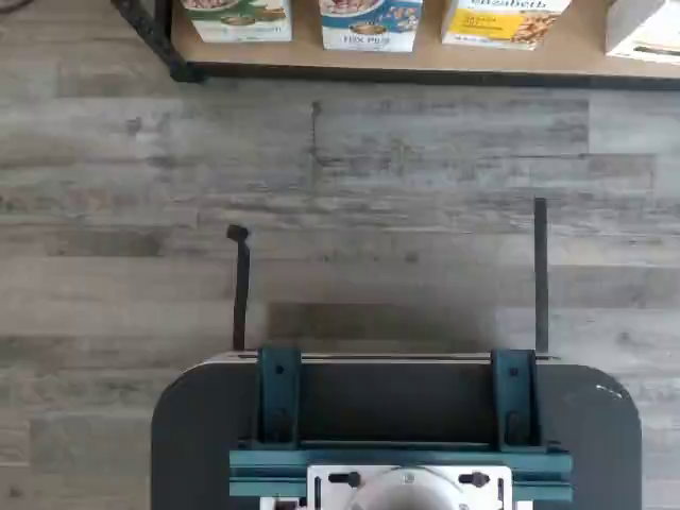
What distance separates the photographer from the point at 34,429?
1.01m

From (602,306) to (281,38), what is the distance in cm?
61.7

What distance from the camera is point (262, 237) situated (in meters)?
0.99

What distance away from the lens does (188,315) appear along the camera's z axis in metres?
1.00

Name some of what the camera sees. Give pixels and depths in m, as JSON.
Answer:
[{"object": "floor", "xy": [425, 213], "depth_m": 0.979}]

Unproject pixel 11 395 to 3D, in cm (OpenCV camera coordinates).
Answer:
(-53.1, 20.3, 101.5)

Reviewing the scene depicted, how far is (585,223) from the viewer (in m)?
0.97

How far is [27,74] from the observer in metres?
1.01

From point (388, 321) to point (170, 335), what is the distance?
341mm

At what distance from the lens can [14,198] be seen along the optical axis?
3.318 feet

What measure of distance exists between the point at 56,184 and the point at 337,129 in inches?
17.60

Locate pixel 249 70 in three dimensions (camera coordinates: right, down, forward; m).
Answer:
(-0.150, -0.294, 0.965)

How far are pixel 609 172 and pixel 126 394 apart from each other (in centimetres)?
81.3

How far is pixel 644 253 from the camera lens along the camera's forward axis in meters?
0.97

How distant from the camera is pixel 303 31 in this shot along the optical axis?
91.7cm
